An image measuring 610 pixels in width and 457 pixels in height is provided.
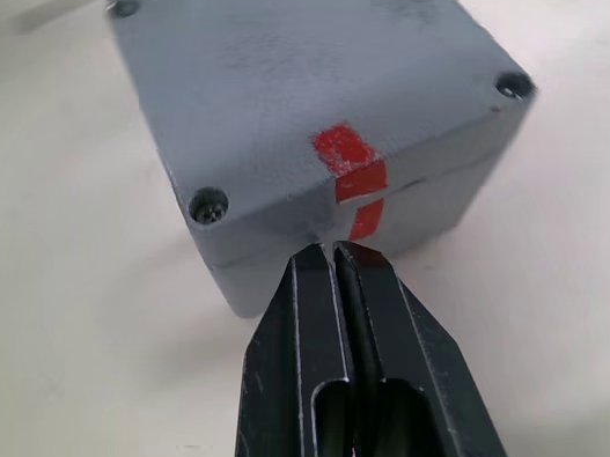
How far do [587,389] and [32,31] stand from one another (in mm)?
214

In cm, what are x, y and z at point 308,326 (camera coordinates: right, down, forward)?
(0.1, 1.6, 7.2)

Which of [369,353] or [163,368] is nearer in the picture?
[369,353]

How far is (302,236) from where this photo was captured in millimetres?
92

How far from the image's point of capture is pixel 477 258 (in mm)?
117

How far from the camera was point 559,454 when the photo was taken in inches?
3.93

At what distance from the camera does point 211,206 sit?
0.255 ft

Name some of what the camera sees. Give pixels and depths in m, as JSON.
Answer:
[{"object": "lid", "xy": [299, 68], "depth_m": 0.087}]

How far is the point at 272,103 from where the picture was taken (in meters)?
0.09

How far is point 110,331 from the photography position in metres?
0.12

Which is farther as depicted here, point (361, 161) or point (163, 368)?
point (163, 368)

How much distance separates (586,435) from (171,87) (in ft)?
0.38

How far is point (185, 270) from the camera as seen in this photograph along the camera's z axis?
0.12 m

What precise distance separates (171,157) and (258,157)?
0.051 ft

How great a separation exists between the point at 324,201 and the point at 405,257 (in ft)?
0.15

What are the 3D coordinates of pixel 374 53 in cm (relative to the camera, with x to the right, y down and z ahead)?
(1.3, -3.4, 8.8)

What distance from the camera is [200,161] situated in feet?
0.26
